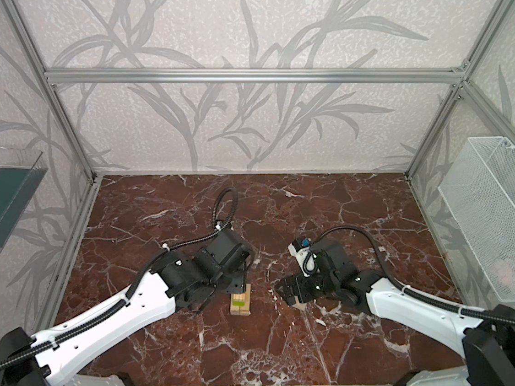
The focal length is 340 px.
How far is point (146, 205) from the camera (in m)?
1.15
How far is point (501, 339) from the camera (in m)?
0.49
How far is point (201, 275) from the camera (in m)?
0.52
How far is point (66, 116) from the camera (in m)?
1.06
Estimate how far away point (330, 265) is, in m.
0.70
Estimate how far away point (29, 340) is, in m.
0.42
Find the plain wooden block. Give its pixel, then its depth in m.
(235, 310), 0.884 m
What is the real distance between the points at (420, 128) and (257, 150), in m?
0.55
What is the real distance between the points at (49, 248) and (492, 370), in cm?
108.2
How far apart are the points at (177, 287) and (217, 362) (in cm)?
42.7
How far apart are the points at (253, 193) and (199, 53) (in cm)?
48.4
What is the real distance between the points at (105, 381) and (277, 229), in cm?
64.6
